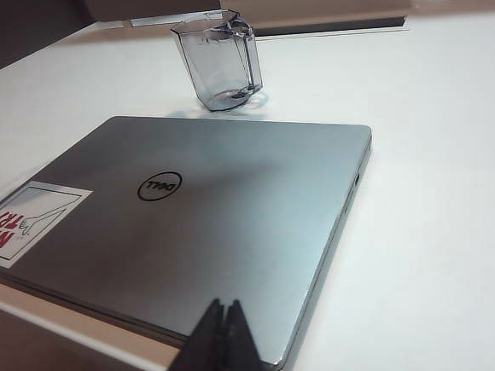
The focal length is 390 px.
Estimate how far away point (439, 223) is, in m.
0.270
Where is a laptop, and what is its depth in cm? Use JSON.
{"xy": [162, 217], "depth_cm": 30.1}
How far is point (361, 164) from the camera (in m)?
0.313
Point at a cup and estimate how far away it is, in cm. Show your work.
Position in the image: (216, 40)
Endpoints: (205, 13), (241, 104)
Size in the image = sqrt((241 - 205)^2 + (104 - 13)^2) = 98 px
Physical size: about 11.8 cm
Depth = focal length * physical size / size in the image = 390 * 11.8 / 98 = 47.0 cm
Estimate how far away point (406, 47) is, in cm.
52.6
